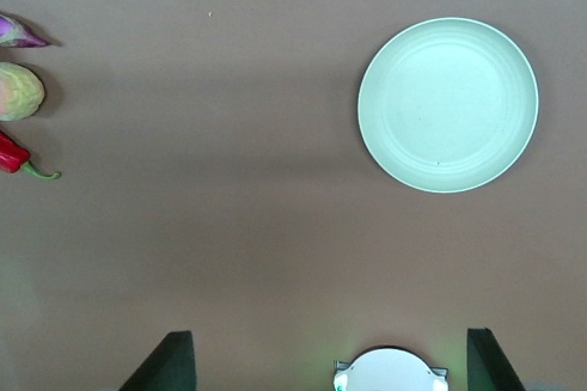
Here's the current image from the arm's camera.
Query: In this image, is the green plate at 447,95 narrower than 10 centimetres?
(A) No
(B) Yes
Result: (A) No
